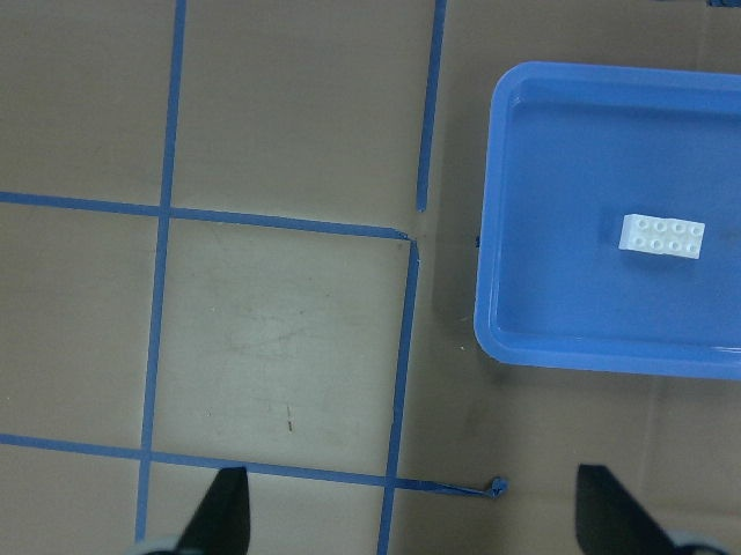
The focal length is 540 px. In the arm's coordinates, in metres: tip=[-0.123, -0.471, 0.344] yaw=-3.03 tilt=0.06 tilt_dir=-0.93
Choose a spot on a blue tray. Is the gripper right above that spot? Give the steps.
Blue tray: at (595, 145)
Where the gripper would land: (398, 319)
Gap right in the picture ≈ 0.183 m
Gap up in the picture ≈ 0.162 m
Picture right, in the arm's axes = (cos(yaw), sin(yaw)) = (cos(-3.03), sin(-3.03)) = (-0.994, -0.111)
Picture up, in the arm's axes = (-sin(yaw), cos(yaw)) = (0.111, -0.994)
Move = gap right × picture right + gap up × picture up = 0.183 × (-0.994, -0.111) + 0.162 × (0.111, -0.994) = (-0.164, -0.181) m
New position = tip + move = (-0.123, -0.471) + (-0.164, -0.181) = (-0.287, -0.652) m
Length of the move = √((-0.164)² + (-0.181)²) = 0.244 m
Lined up (within 0.02 m)? 0.244 ≥ 0.02, so no
